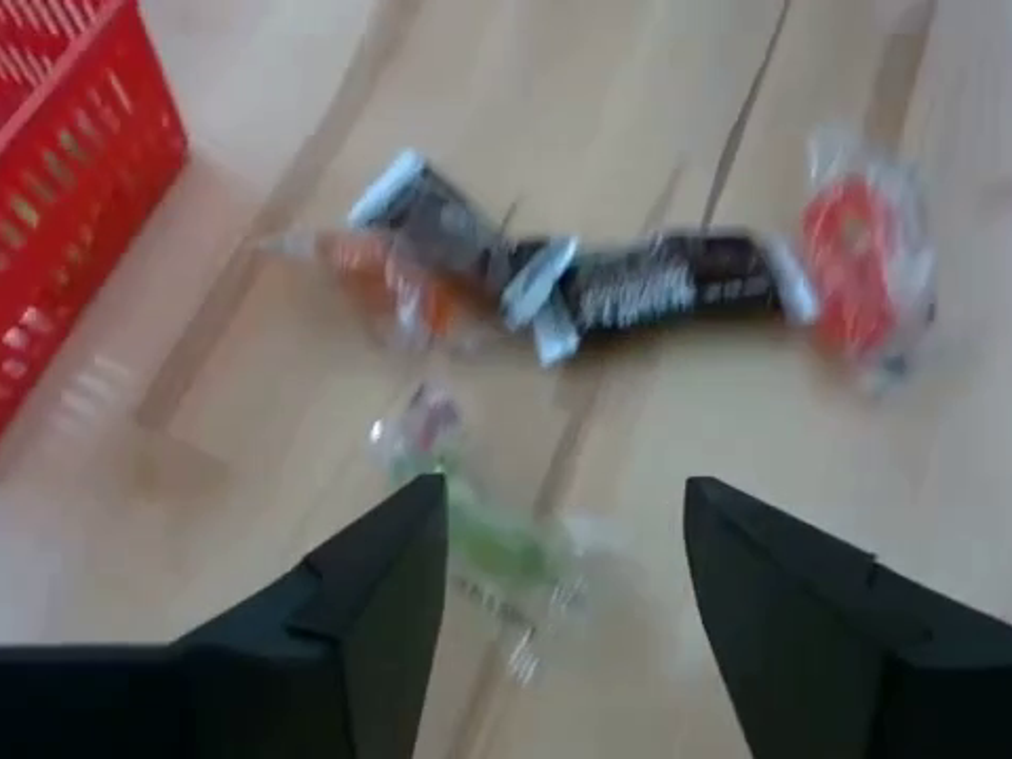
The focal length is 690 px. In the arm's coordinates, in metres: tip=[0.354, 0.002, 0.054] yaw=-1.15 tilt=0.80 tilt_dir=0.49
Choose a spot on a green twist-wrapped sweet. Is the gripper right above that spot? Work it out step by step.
Green twist-wrapped sweet: pixel (498, 553)
Spot straight below the gripper: (565, 573)
Offset right in the image ≈ -0.016 m
Offset up in the image ≈ 0.005 m
Image right, in the arm's axes = (cos(yaw), sin(yaw)) = (cos(-1.15), sin(-1.15)) = (0.408, -0.913)
Image up, in the arm's axes = (-sin(yaw), cos(yaw)) = (0.913, 0.408)
Move = offset right × image right + offset up × image up = -0.016 × (0.408, -0.913) + 0.005 × (0.913, 0.408) = (-0.002, 0.017) m
New position = tip + move = (0.354, 0.002) + (-0.002, 0.017) = (0.352, 0.019) m
Distance to move = √((-0.002)² + 0.017²) = 0.017 m
Lined up (within 0.02 m)? 0.017 < 0.02, so yes
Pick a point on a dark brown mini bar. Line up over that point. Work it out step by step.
Dark brown mini bar: pixel (671, 275)
Spot straight below the gripper: (565, 573)
Offset right in the image ≈ 0.029 m
Offset up in the image ≈ 0.070 m
Image right, in the arm's axes = (cos(yaw), sin(yaw)) = (cos(-1.15), sin(-1.15)) = (0.408, -0.913)
Image up, in the arm's axes = (-sin(yaw), cos(yaw)) = (0.913, 0.408)
Move = offset right × image right + offset up × image up = 0.029 × (0.408, -0.913) + 0.070 × (0.913, 0.408) = (0.076, 0.002) m
New position = tip + move = (0.354, 0.002) + (0.076, 0.002) = (0.430, 0.004) m
Distance to move = √(0.076² + 0.002²) = 0.076 m
Lined up before the move (within 0.02 m)? 0.076 ≥ 0.02, so no
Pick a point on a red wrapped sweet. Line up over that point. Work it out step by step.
Red wrapped sweet: pixel (863, 249)
Spot straight below the gripper: (565, 573)
Offset right in the image ≈ 0.079 m
Offset up in the image ≈ 0.076 m
Image right, in the arm's axes = (cos(yaw), sin(yaw)) = (cos(-1.15), sin(-1.15)) = (0.408, -0.913)
Image up, in the arm's axes = (-sin(yaw), cos(yaw)) = (0.913, 0.408)
Move = offset right × image right + offset up × image up = 0.079 × (0.408, -0.913) + 0.076 × (0.913, 0.408) = (0.102, -0.041) m
New position = tip + move = (0.354, 0.002) + (0.102, -0.041) = (0.456, -0.039) m
Distance to move = √(0.102² + (-0.041)²) = 0.110 m
Lined up before the move (within 0.02 m)? 0.110 ≥ 0.02, so no
